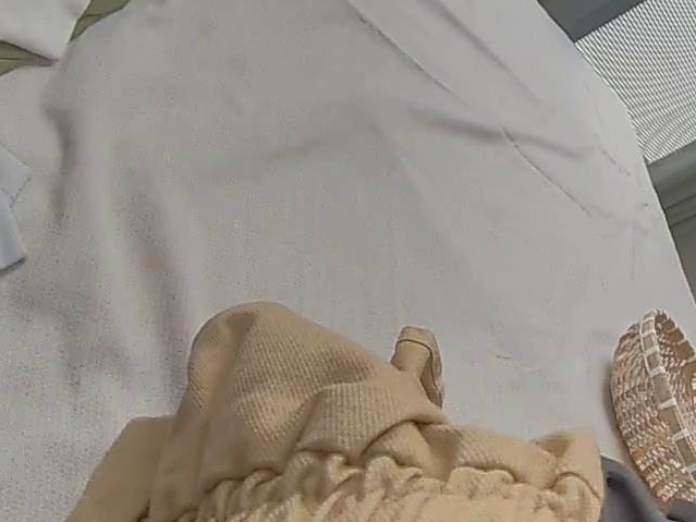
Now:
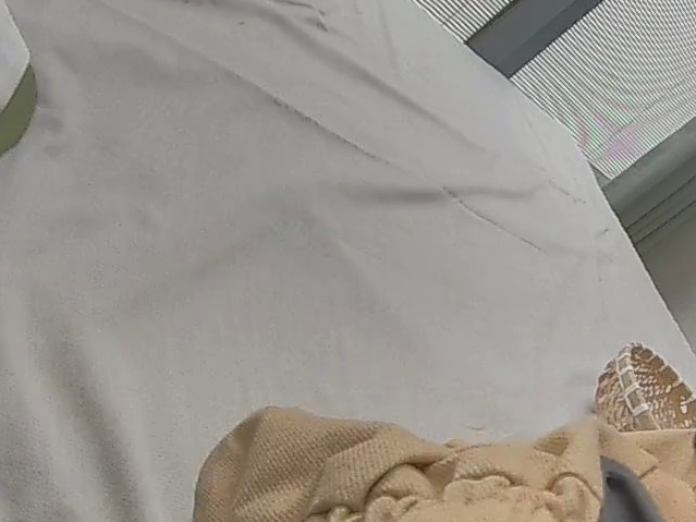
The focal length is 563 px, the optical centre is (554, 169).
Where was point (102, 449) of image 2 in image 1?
[163, 301]
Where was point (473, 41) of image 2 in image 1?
[543, 1]
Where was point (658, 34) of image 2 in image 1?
out of view
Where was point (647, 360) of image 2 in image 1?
[668, 330]
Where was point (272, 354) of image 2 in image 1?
[330, 248]
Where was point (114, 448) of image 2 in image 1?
[174, 302]
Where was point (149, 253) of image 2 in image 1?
[231, 131]
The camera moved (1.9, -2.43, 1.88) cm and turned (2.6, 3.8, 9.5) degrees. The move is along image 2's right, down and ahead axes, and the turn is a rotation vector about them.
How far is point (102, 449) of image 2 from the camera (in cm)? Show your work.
In image 1: (163, 301)
Lens distortion: too large to triangulate
Estimated depth ≈ 20.1 cm
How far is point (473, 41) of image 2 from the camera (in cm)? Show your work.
In image 1: (543, 1)
Lens distortion: small
Without the rotation = (543, 1) rotated by (-2.6, -3.8, -9.5) degrees = (481, 35)
Shift in x = 481 - 473 = 8 px, too small to triangulate
Estimated depth ≈ 157.1 cm
